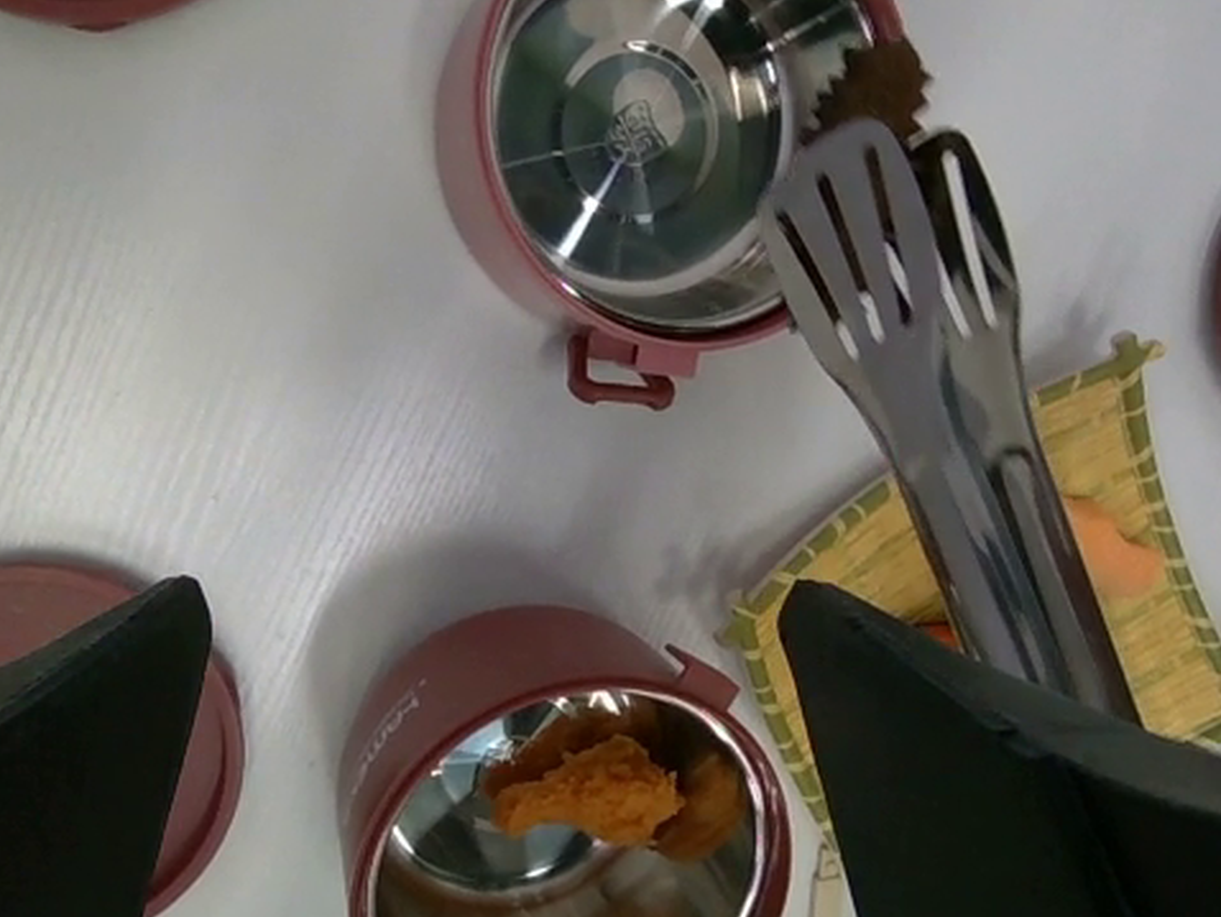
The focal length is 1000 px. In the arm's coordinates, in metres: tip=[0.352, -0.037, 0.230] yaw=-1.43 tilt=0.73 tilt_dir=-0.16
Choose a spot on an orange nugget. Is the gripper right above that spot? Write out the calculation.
Orange nugget: pixel (609, 793)
Spot straight below the gripper: (349, 426)
Gap right in the picture ≈ 0.091 m
Gap up in the picture ≈ -0.135 m
Picture right, in the arm's axes = (cos(yaw), sin(yaw)) = (cos(-1.43), sin(-1.43)) = (0.140, -0.990)
Picture up, in the arm's axes = (-sin(yaw), cos(yaw)) = (0.990, 0.140)
Move = gap right × picture right + gap up × picture up = 0.091 × (0.140, -0.990) + (-0.135) × (0.990, 0.140) = (-0.121, -0.109) m
Target = tip + move = (0.352, -0.037) + (-0.121, -0.109) = (0.231, -0.146) m
Distance to move = √((-0.121)² + (-0.109)²) = 0.163 m
Lined up (within 0.02 m)? 0.163 ≥ 0.02, so no
